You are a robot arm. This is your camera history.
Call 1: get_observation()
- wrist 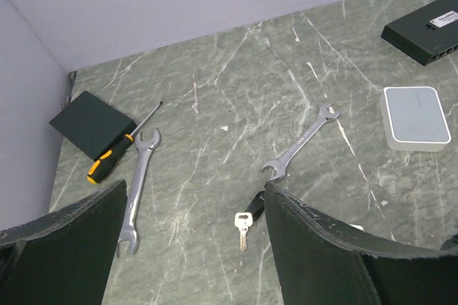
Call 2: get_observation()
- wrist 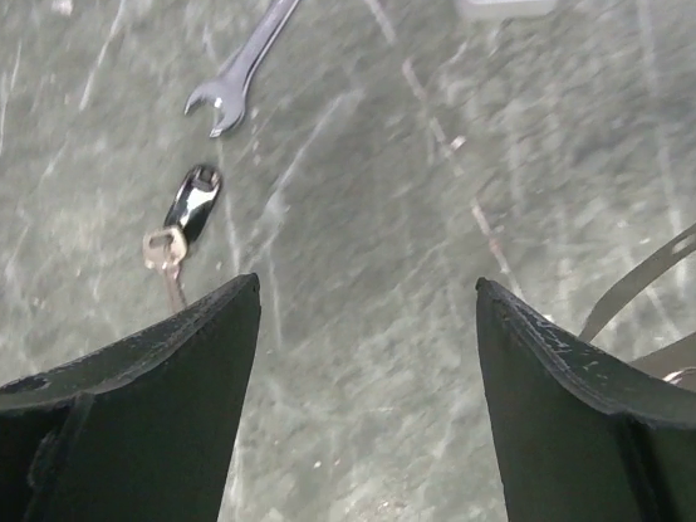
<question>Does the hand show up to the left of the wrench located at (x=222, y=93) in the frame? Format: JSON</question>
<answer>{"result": false}</answer>
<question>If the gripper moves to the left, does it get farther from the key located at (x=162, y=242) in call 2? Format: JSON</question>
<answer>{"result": false}</answer>
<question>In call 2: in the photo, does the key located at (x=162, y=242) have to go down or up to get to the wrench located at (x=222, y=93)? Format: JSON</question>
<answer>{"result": "up"}</answer>
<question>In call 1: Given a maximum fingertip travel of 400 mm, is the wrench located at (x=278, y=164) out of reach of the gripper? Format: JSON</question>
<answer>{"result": false}</answer>
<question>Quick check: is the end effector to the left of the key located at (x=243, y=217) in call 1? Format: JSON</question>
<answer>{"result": true}</answer>
